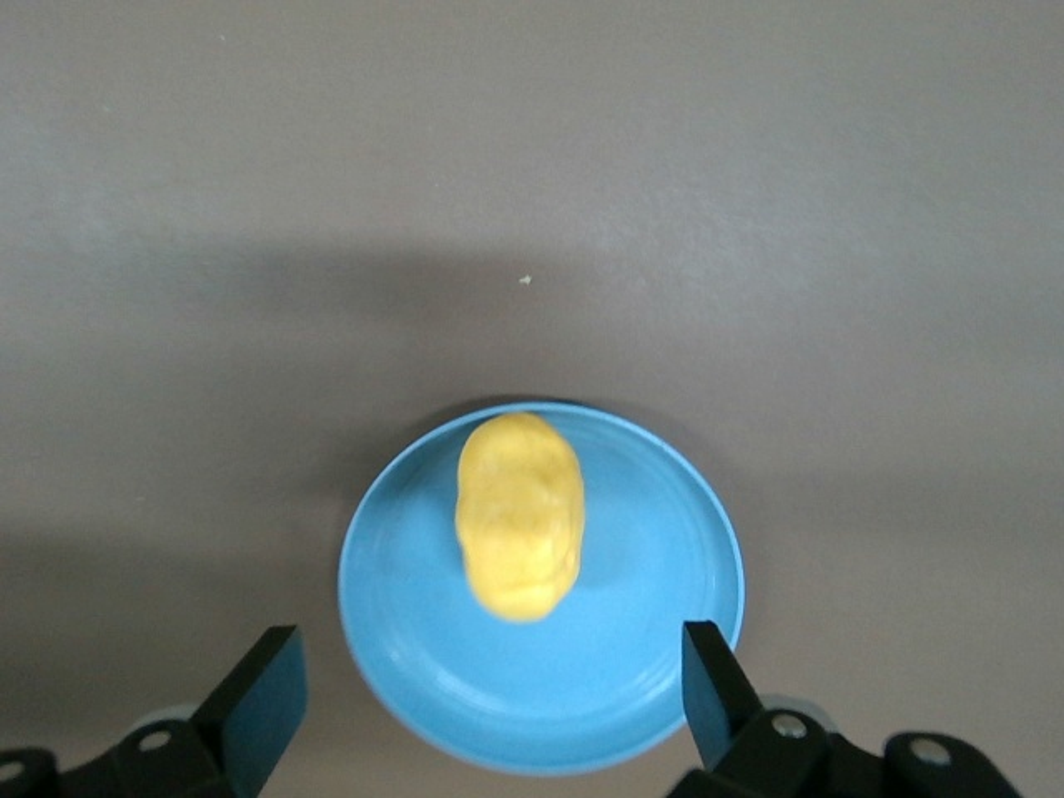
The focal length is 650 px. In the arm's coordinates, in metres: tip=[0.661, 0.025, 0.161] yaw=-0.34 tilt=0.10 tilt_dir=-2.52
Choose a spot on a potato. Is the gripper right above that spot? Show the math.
Potato: pixel (521, 517)
Spot straight below the gripper: (521, 496)
Error right in the image ≈ 0.000 m
Error up in the image ≈ -0.009 m
Image right, in the arm's axes = (cos(yaw), sin(yaw)) = (cos(-0.34), sin(-0.34)) = (0.943, -0.333)
Image up, in the arm's axes = (-sin(yaw), cos(yaw)) = (0.333, 0.943)
Move = error right · image right + error up · image up = 0.000 · (0.943, -0.333) + (-0.009) · (0.333, 0.943) = (-0.003, -0.008) m
Target = tip + move = (0.661, 0.025) + (-0.003, -0.008) = (0.658, 0.017) m
Length of the move = √((-0.003)² + (-0.008)²) = 0.009 m
Lined up (within 0.02 m)? 0.009 < 0.02, so yes
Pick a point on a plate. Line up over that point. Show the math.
Plate: pixel (665, 665)
Spot straight below the gripper: (521, 496)
Error right in the image ≈ 0.069 m
Error up in the image ≈ -0.109 m
Image right, in the arm's axes = (cos(yaw), sin(yaw)) = (cos(-0.34), sin(-0.34)) = (0.943, -0.333)
Image up, in the arm's axes = (-sin(yaw), cos(yaw)) = (0.333, 0.943)
Move = error right · image right + error up · image up = 0.069 · (0.943, -0.333) + (-0.109) · (0.333, 0.943) = (0.029, -0.126) m
Target = tip + move = (0.661, 0.025) + (0.029, -0.126) = (0.690, -0.101) m
Length of the move = √(0.029² + (-0.126)²) = 0.129 m
Lined up to begin with (within 0.02 m)? 0.129 ≥ 0.02, so no
